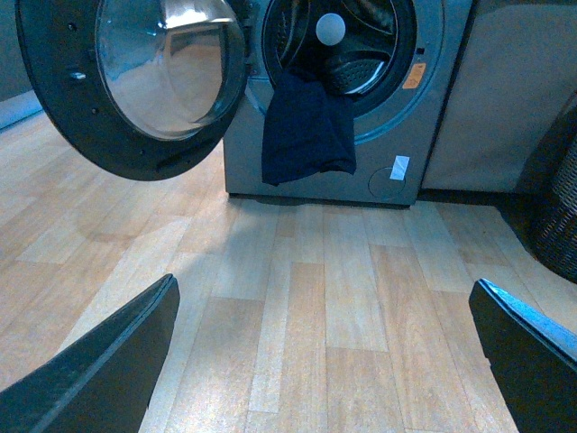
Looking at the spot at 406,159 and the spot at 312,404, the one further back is the spot at 406,159.
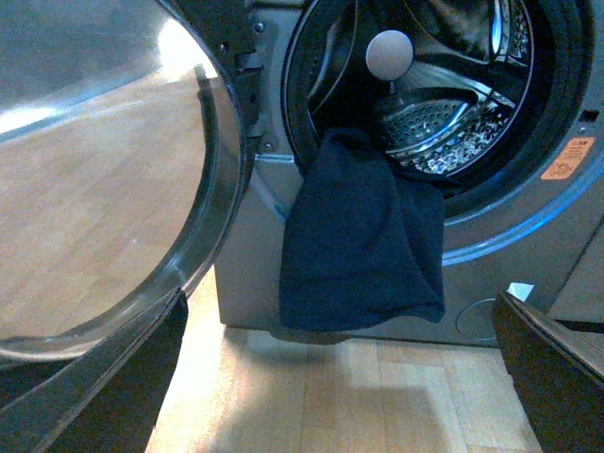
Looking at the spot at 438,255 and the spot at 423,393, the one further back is the spot at 423,393.
